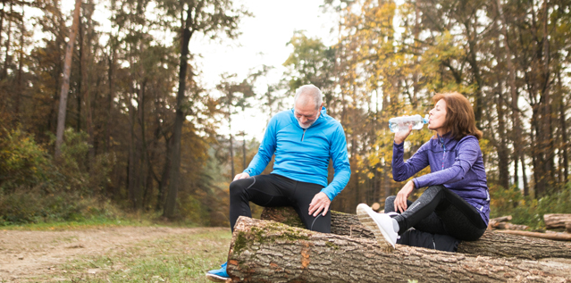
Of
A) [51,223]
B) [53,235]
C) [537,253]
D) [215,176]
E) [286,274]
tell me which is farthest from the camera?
[215,176]

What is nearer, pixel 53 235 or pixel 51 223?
pixel 53 235

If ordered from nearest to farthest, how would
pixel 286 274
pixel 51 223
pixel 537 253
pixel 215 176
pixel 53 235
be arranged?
pixel 286 274, pixel 537 253, pixel 53 235, pixel 51 223, pixel 215 176

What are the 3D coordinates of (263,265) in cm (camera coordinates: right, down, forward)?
(-15, 83, 257)

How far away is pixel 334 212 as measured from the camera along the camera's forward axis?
402 cm

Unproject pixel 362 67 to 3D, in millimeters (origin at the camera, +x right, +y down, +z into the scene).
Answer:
(2905, -2817, 15299)

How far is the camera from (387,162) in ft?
43.1

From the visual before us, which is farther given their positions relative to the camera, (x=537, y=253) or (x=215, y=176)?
(x=215, y=176)

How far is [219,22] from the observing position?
18715 millimetres

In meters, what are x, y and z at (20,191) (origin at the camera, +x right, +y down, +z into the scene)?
(-7.73, 1.45, 10.85)

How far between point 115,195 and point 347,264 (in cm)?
2353

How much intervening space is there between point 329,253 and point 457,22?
1323cm

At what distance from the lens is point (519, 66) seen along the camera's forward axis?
15002 mm

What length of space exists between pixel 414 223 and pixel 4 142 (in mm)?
12435

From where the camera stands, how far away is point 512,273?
2.82 metres

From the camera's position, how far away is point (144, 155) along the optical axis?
77.7ft

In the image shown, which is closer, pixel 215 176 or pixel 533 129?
pixel 533 129

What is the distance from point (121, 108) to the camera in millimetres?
25110

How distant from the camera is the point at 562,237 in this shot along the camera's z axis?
5165 mm

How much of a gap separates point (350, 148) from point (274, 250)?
19685 mm

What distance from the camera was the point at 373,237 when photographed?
3723mm

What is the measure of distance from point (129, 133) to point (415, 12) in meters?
18.3

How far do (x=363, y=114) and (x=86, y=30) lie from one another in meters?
15.3
